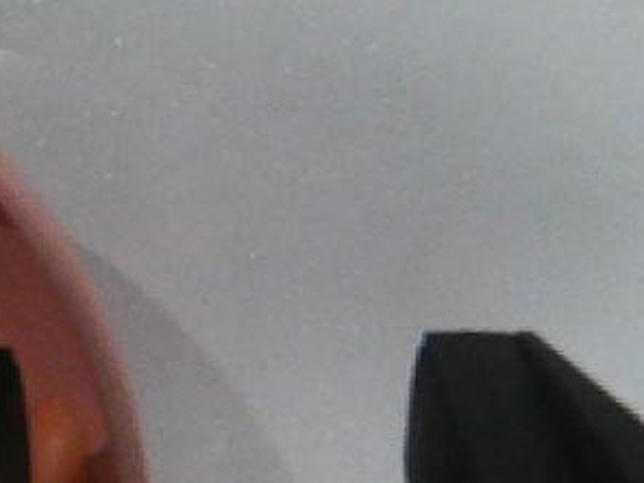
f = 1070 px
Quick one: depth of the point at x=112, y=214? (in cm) Somewhere near 17.6 centimeters.
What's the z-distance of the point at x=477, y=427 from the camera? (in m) The point at x=477, y=427 sits about 0.097 meters away.
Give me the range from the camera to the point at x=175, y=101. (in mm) Its depth is about 174 millimeters.
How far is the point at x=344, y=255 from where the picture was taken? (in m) Approximately 0.176 meters.
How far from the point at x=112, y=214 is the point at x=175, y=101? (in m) My estimate is 0.022 meters.
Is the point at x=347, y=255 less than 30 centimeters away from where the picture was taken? Yep.
